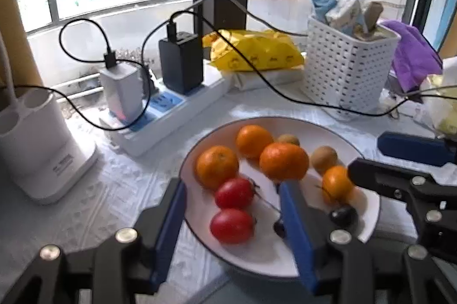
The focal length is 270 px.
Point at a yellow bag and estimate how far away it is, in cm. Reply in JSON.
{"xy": [270, 49], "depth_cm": 35.5}
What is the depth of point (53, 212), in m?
0.204
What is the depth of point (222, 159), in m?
0.227
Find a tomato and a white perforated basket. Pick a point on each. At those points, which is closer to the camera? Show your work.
Tomato: pixel (231, 226), depth ≈ 18.1 cm
White perforated basket: pixel (346, 70), depth ≈ 28.7 cm
Depths: 18.1 < 28.7
Answer: tomato
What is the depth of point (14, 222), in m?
0.184
